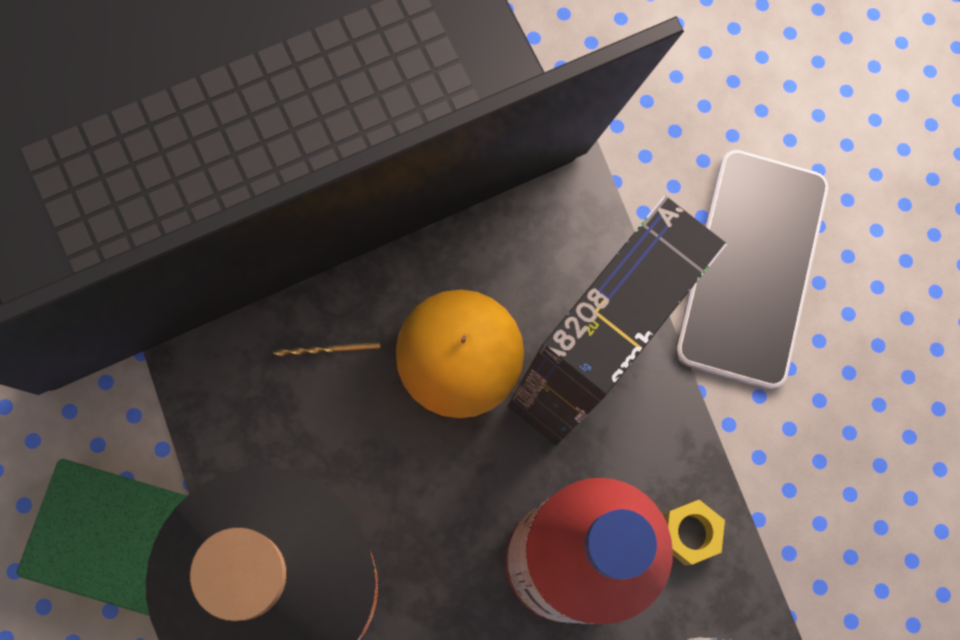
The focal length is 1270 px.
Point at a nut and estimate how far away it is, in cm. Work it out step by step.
Position in the image: (709, 524)
Edge pixels: (686, 505), (706, 557)
Apparent size = sqrt((706 - 686)^2 + (557 - 505)^2) = 56 px
True size ≈ 3.1 cm
Distance = focal length * true size / apparent size = 1270 * 3.1 / 56 = 70.3 cm
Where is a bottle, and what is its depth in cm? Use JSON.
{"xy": [257, 570], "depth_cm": 41.9}
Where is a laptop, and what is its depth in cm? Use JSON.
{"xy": [242, 124], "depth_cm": 76.7}
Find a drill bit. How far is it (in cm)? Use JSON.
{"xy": [330, 348], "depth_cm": 75.0}
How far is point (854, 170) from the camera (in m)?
0.803
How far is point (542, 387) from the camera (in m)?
0.649
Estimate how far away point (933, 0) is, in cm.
83.4
